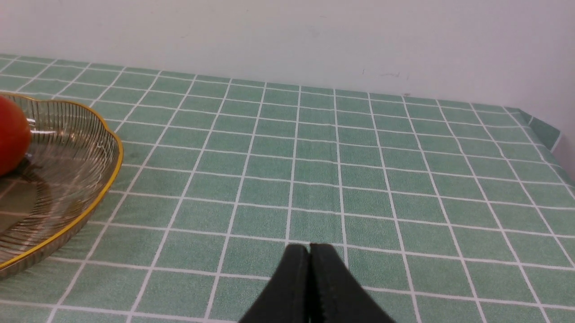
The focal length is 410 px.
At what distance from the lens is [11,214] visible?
12.21 inches

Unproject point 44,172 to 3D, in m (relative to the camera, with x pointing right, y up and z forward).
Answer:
(-0.216, -0.003, 0.352)

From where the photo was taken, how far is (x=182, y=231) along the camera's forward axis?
316 millimetres

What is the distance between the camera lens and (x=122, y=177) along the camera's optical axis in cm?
36.4

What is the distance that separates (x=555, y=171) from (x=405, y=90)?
0.686 ft

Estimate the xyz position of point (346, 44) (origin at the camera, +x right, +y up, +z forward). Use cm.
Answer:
(6.5, 16.1, 52.5)

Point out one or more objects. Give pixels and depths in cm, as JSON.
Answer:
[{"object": "bowl", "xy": [67, 179], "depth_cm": 34.7}]

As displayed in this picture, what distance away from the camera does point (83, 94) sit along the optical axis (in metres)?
0.482

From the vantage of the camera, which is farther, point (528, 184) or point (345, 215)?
point (528, 184)

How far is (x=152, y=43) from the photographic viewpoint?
0.537 meters

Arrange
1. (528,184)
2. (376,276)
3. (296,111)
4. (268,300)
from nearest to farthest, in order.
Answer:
(268,300)
(376,276)
(528,184)
(296,111)

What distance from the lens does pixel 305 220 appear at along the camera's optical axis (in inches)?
13.43

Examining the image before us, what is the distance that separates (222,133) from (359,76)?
21.7 cm

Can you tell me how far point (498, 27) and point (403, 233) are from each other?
1.060ft

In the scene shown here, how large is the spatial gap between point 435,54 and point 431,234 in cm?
28.5

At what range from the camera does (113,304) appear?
10.16 inches

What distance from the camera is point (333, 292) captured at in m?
0.086

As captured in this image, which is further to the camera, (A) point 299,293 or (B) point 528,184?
(B) point 528,184
